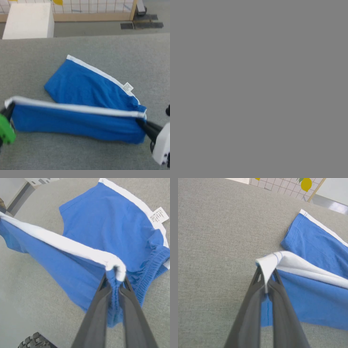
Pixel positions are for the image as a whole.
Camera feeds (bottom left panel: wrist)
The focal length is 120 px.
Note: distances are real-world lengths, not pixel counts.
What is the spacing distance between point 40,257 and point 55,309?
123mm

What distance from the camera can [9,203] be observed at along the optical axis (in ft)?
6.104

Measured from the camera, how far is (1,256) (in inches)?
18.17

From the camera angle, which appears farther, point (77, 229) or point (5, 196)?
point (5, 196)

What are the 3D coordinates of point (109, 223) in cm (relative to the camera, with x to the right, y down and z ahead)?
(4.8, -7.8, 22.5)

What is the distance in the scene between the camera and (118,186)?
270mm

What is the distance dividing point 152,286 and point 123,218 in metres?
0.137

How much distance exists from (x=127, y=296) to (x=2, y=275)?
43.9cm

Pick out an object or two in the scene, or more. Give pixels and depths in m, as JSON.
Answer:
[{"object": "garment", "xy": [110, 222], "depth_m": 0.223}]

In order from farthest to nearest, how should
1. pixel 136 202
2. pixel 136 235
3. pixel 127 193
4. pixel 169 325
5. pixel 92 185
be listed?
pixel 92 185, pixel 127 193, pixel 136 202, pixel 136 235, pixel 169 325

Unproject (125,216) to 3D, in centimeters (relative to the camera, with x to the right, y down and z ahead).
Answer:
(7.7, -9.0, 21.2)

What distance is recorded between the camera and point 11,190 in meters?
1.817

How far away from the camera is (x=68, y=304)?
0.232 metres

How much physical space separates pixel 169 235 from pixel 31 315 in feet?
1.055

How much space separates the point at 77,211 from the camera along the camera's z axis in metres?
0.301

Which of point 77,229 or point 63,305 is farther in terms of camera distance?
point 77,229

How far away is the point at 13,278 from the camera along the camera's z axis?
0.374 meters

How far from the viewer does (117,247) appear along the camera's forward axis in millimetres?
192
